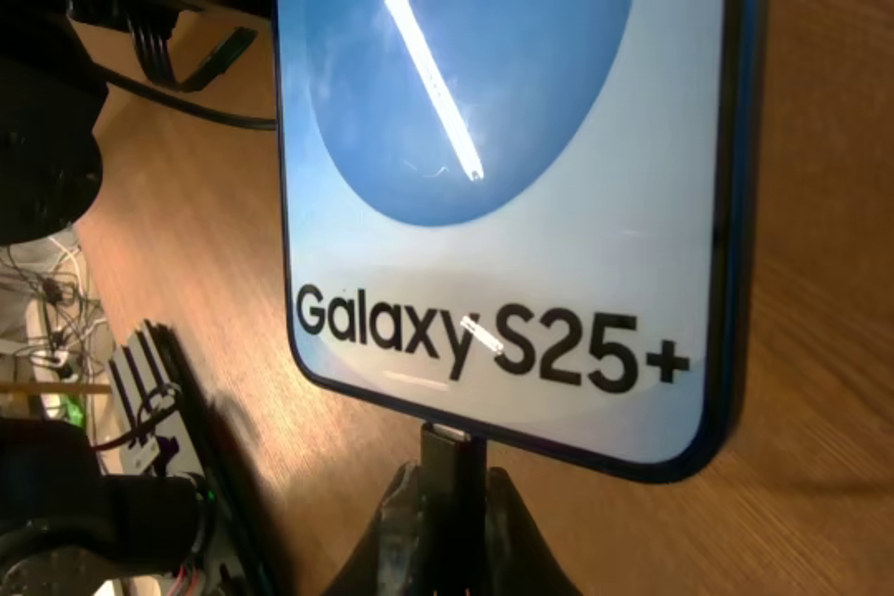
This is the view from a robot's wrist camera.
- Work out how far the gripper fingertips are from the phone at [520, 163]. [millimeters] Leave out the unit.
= 59
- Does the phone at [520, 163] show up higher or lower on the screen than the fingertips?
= higher
